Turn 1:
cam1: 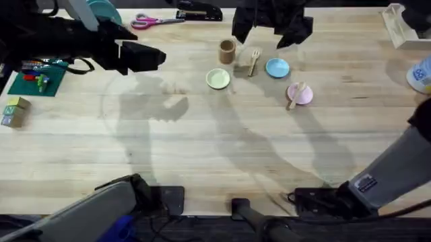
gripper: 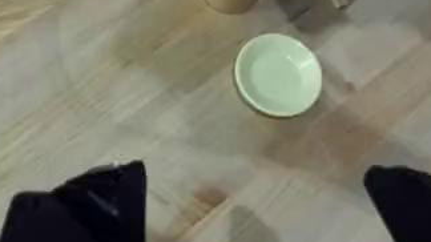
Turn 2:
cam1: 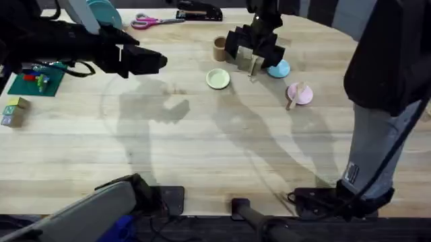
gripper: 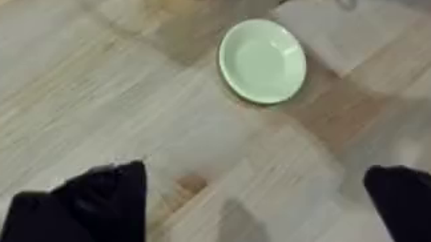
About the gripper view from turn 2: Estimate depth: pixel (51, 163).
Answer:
0.369 metres
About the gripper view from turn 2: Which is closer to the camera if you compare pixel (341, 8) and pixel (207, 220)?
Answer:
pixel (207, 220)
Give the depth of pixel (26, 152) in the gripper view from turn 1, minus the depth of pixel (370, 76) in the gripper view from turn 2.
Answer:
-0.101 metres
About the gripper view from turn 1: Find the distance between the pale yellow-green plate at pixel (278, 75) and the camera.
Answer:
0.451 metres
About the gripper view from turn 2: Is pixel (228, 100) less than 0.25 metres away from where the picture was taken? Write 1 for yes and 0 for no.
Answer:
0
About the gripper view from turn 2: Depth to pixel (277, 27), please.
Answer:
0.452 metres
